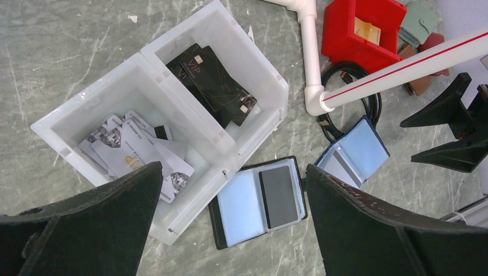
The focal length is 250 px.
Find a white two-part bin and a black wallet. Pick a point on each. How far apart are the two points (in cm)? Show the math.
White two-part bin: pixel (139, 87), depth ≈ 30.5 cm
Black wallet: pixel (258, 205), depth ≈ 36.4 cm
Difference across the image ≈ 22.0 cm
Depth difference = 36.4 − 30.5 = 5.9 cm
Total distance = √(difference across the image² + depth difference²) = √(22.0² + 5.9²) = 22.8 cm
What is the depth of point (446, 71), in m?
0.594
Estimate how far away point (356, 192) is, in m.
0.099
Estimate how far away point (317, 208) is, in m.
0.124
